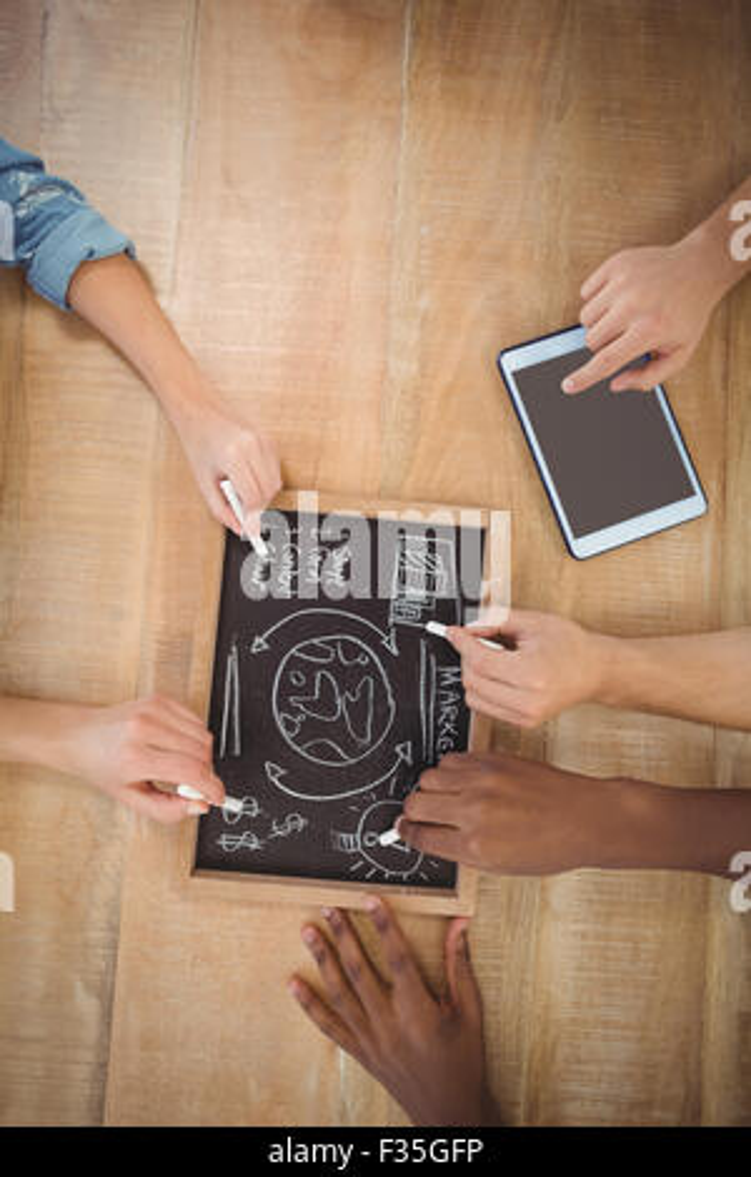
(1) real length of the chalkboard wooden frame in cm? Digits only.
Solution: 36.1
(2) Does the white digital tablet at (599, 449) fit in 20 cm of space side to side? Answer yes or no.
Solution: yes
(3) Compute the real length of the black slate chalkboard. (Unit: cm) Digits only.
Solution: 32.4
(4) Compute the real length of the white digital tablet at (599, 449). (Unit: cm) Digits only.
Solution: 21.4
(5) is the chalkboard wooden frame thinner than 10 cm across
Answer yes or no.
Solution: no
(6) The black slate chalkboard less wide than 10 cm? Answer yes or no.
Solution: no
